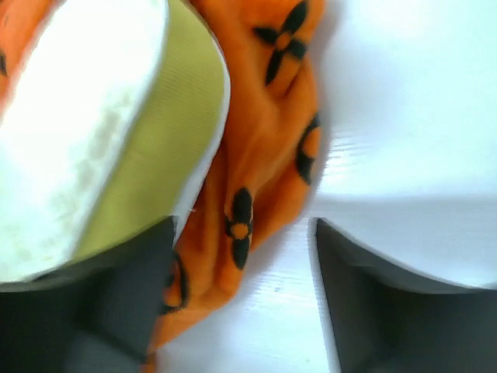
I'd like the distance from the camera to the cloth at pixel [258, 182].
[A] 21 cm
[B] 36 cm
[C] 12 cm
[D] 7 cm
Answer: [A]
